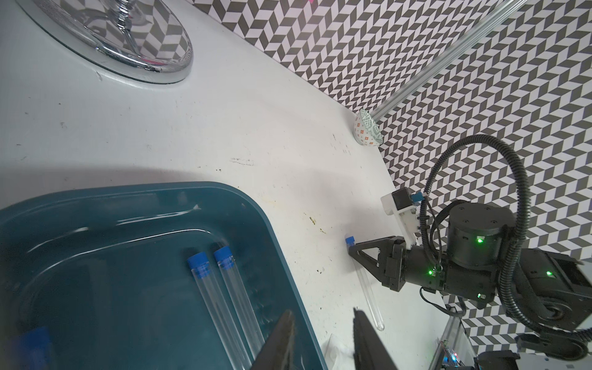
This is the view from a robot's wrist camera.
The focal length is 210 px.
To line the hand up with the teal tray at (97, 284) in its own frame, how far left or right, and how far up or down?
6.2 in to the left, 1.4 in down
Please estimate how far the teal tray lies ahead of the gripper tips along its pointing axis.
1.8 in
